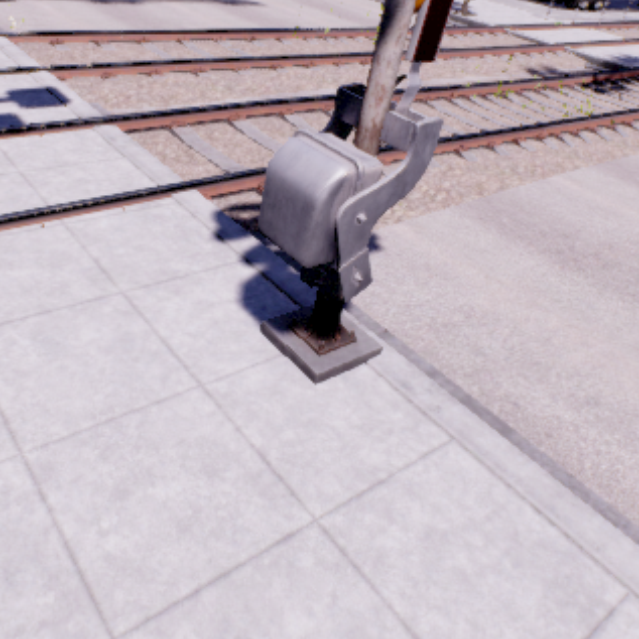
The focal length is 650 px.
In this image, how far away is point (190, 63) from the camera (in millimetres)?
11003

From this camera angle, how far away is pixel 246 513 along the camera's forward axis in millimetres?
3856

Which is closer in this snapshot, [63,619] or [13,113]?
[63,619]

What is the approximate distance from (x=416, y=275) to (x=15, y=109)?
563 cm

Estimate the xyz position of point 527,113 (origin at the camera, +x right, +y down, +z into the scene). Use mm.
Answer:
(4037, -4100, 12666)

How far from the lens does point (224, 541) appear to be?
3684 millimetres

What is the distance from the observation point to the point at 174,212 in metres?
6.50

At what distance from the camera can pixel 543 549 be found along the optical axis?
412 centimetres

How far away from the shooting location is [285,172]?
3.98 metres

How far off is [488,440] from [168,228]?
348 centimetres

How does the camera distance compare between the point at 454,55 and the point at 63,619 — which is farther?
the point at 454,55

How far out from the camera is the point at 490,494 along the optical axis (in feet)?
14.3

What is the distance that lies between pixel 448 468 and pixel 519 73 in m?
14.2

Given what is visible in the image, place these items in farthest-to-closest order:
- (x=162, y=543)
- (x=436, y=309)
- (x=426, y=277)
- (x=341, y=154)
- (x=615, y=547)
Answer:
(x=426, y=277), (x=436, y=309), (x=615, y=547), (x=341, y=154), (x=162, y=543)

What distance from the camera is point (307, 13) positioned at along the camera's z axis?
18.5 m

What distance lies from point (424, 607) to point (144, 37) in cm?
1184

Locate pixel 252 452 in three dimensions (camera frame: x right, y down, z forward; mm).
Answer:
(-440, 809, 4211)

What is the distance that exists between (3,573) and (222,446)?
141 cm

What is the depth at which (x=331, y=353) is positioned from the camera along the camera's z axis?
5005 mm

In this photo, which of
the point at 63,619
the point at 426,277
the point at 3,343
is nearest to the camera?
the point at 63,619

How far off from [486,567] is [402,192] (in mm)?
2222

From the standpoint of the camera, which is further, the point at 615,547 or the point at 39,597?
the point at 615,547

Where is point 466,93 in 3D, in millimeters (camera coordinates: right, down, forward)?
(2921, -4583, 12769)
